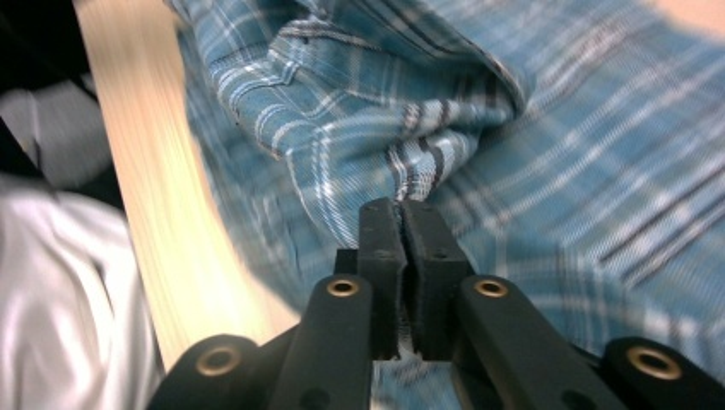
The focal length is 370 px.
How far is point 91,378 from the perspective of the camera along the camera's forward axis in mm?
225

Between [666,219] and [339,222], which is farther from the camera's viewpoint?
[666,219]

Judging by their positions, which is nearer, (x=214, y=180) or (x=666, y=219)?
(x=666, y=219)

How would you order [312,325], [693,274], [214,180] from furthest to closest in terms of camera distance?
[214,180], [693,274], [312,325]

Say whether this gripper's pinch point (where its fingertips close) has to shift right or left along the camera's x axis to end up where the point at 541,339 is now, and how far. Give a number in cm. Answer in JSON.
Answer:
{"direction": "right", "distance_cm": 1.9}

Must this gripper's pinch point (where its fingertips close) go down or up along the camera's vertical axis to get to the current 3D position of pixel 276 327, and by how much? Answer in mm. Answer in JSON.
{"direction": "down", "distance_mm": 55}

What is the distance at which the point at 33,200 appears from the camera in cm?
29.3

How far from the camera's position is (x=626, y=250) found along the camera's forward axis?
182 millimetres

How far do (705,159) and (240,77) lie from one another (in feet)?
0.84

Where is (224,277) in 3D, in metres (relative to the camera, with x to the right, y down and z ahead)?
(-0.076, 0.040, 0.205)

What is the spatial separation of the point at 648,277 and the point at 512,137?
0.333 ft

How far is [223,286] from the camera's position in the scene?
0.663 ft

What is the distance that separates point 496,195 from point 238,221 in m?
0.15

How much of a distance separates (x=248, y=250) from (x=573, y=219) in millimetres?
177

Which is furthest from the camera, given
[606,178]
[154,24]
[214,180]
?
[154,24]

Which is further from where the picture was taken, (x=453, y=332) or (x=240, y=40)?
(x=240, y=40)

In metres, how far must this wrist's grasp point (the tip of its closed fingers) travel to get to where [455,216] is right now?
0.10

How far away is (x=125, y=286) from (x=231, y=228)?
0.311ft

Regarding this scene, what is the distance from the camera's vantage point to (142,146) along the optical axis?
0.27 metres

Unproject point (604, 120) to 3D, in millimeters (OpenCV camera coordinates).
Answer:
(146, -51, 223)

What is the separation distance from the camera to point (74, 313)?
24.3 centimetres

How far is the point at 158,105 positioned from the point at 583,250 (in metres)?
0.32

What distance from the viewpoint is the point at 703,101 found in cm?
21.6

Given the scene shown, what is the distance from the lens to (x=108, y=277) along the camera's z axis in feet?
0.83

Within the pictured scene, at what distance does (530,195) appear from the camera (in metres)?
0.20

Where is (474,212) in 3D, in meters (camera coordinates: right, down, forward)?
(0.062, 0.005, 0.204)

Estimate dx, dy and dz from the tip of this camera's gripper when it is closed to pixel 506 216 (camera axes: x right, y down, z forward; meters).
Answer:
(0.070, 0.000, 0.089)
